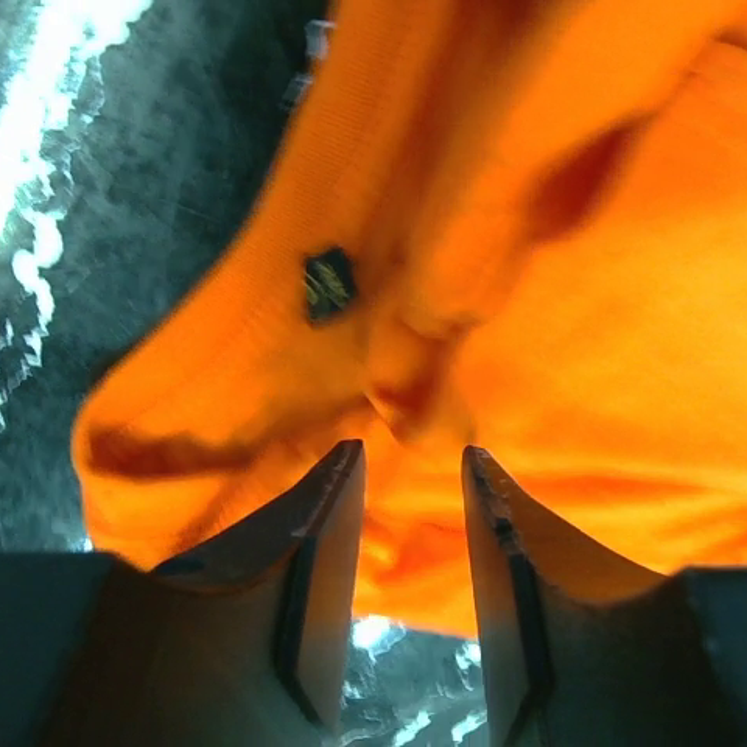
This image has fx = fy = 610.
[request] Going sideways, which direction moves the gripper toward the orange cloth located at x=631, y=241: right or left? Return JSON.
[reply] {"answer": "right"}
[request] Based on the image, should the gripper go left or right to approach the small dark label located at x=330, y=288? Return JSON.
[reply] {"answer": "left"}
[request] Looking at this image, if the gripper moves 40 mm forward, will the fingertips stop short of the small dark label located at x=330, y=288? Return JSON.
[reply] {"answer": false}
